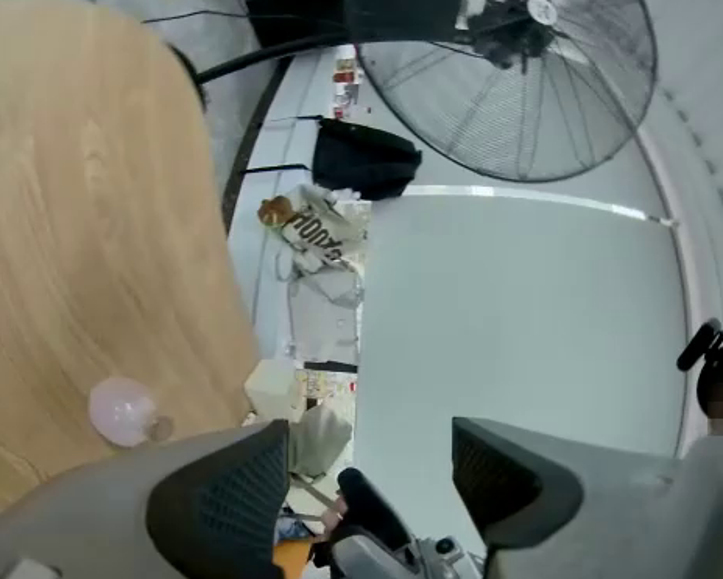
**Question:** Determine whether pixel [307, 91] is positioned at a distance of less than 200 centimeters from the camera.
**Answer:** Yes.

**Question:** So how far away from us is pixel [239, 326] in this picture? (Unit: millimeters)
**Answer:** 476 millimeters.

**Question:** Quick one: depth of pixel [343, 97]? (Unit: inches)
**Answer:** 48.4 inches.

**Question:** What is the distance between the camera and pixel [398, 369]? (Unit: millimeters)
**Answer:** 902 millimeters.

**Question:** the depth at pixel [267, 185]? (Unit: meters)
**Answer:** 0.952 meters.

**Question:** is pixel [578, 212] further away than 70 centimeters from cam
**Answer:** Yes.

